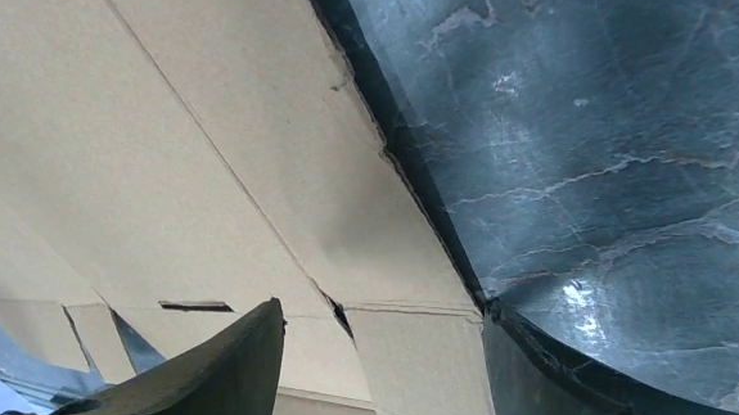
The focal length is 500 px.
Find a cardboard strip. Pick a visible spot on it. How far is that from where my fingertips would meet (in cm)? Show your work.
Where the fingertips would meet: pixel (381, 314), depth: about 14.9 cm
Cardboard strip: pixel (37, 325), depth: about 37.8 cm
Ahead = object depth - fingertip depth = 37.8 - 14.9 = 22.9 cm
Right of the fingertips: about -26.5 cm
Down from the fingertips: about 3.5 cm
Total distance = sqrt(ahead^2 + right^2 + down^2) = sqrt(22.9^2 + (-26.5)^2 + 3.5^2) = 35.2 cm
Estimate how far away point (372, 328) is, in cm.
17.8
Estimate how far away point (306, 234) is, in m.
0.157
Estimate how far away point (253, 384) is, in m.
0.117
